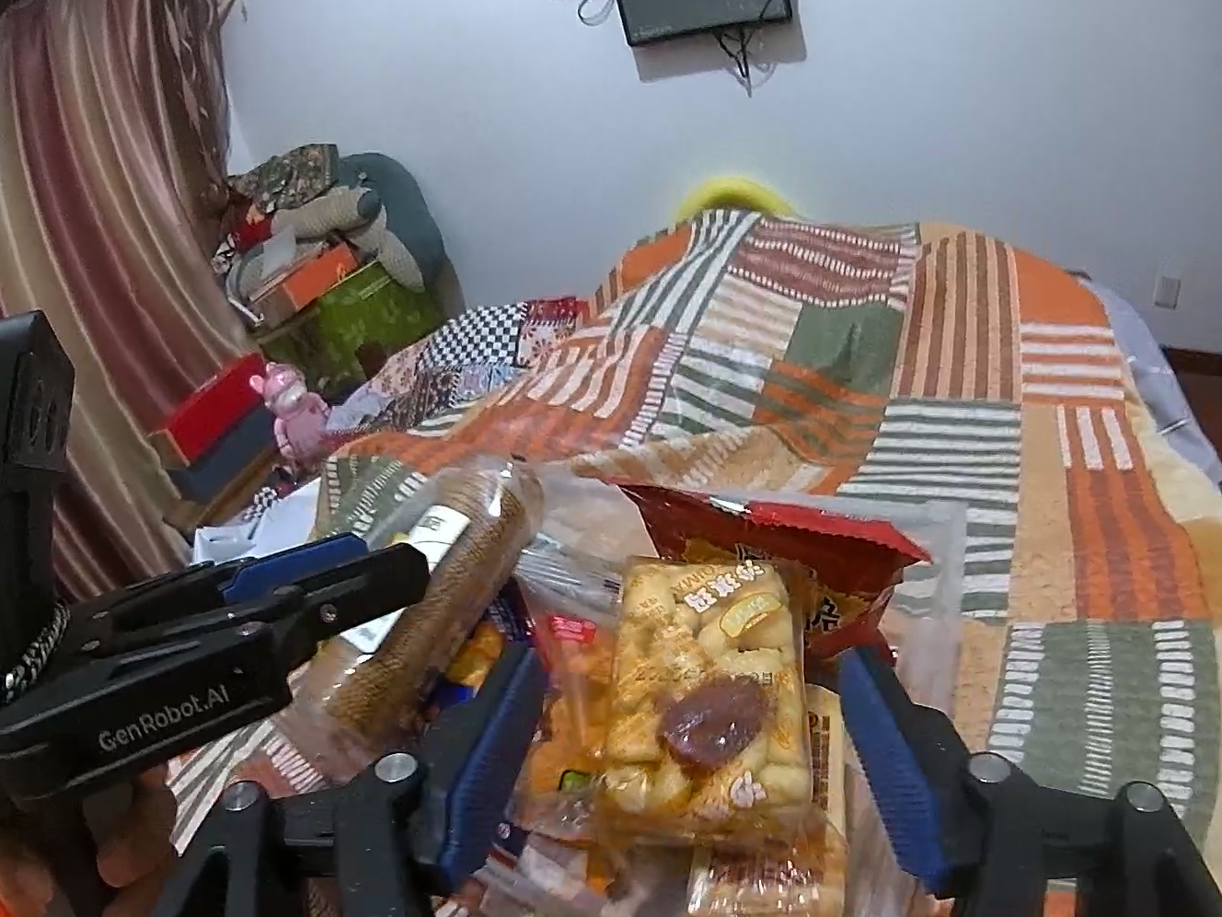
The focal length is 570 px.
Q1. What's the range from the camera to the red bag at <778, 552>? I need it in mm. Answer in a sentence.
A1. The distance from the camera to the red bag at <778, 552> is 153 millimetres.

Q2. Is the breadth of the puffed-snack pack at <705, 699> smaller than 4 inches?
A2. yes

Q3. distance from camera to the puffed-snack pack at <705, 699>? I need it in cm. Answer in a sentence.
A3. From the viewpoint of this photo, the puffed-snack pack at <705, 699> is 12.2 centimetres away.

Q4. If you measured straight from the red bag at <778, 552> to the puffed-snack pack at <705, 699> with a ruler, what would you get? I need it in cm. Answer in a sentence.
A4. A string stretched from the red bag at <778, 552> to the puffed-snack pack at <705, 699> would measure 4.8 centimetres.

